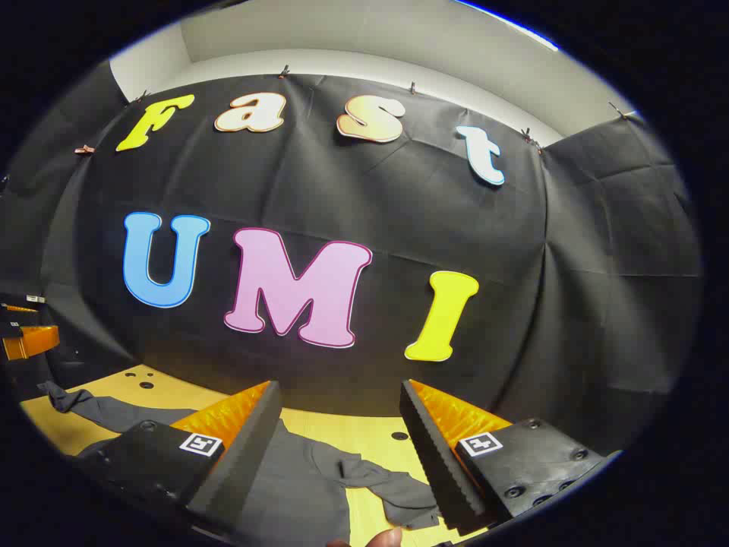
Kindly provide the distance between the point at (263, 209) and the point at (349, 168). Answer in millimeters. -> 266 mm
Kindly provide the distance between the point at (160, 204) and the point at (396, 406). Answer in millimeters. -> 1031 mm
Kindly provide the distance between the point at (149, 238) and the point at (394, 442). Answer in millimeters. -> 986 mm
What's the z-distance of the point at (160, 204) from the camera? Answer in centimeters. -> 49.0 cm
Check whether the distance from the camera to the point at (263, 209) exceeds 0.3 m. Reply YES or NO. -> YES
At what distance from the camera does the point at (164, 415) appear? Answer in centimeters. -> 38.0 cm
